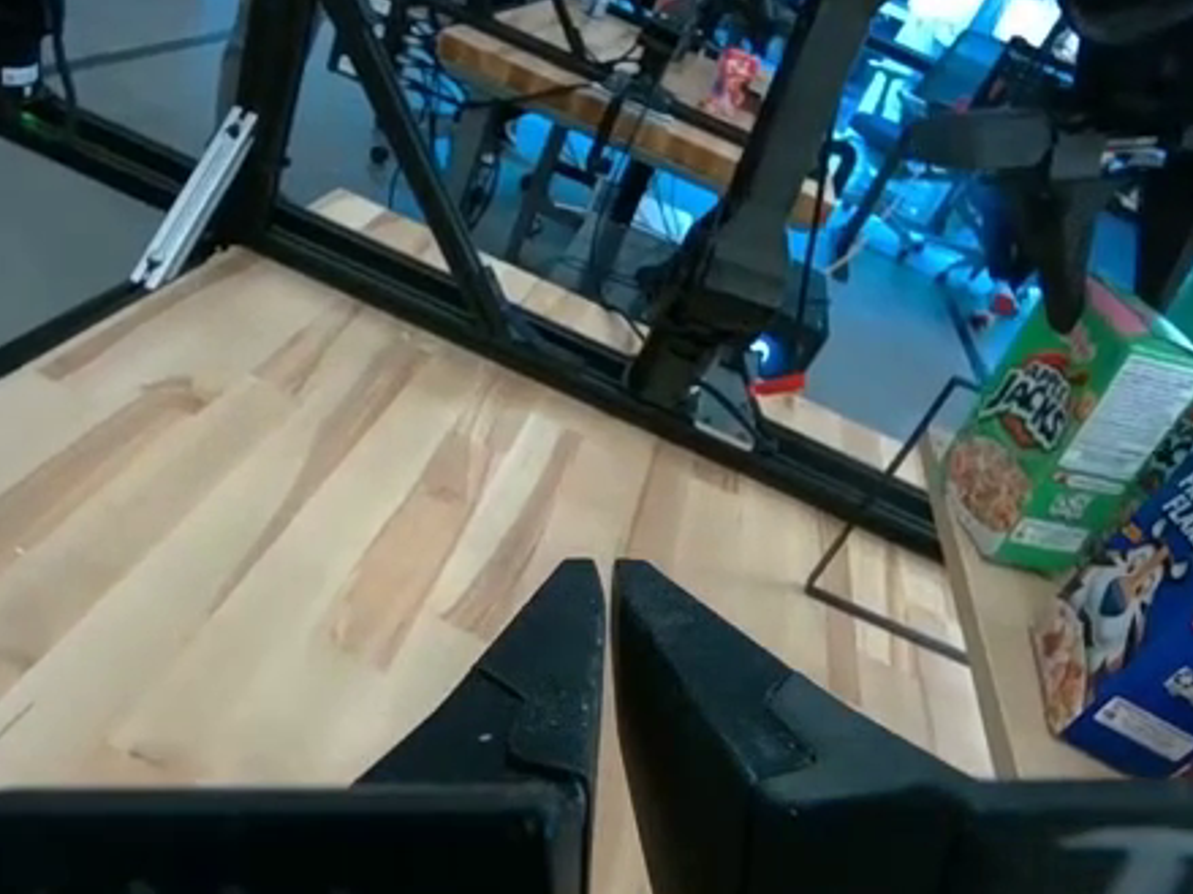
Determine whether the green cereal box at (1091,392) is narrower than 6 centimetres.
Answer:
No.
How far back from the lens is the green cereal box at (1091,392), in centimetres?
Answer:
I'd say 38.6 centimetres.
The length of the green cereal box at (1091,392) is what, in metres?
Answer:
Around 0.131 metres, longest side.
